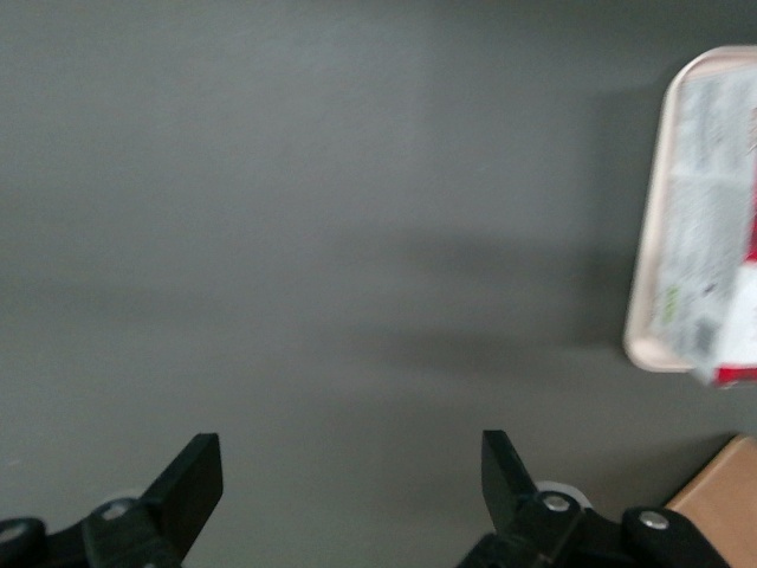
Question: What would it take, sideways and vertically, for the arm to point at the tray seen at column 668, row 225?
Answer: Right 26 centimeters, up 7 centimeters

Question: What's the along-axis gap between the gripper tips and the tray seen at column 668, row 225?
Answer: Approx. 23 centimeters

